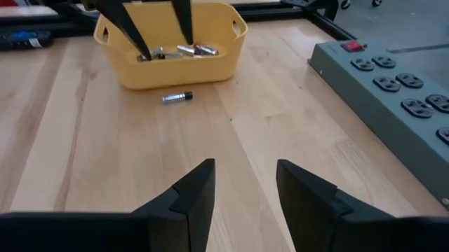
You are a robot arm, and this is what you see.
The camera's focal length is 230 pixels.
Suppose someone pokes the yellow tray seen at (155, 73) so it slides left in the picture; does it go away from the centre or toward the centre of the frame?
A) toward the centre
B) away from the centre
B)
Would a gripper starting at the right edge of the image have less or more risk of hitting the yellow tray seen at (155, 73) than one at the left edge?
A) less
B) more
A)
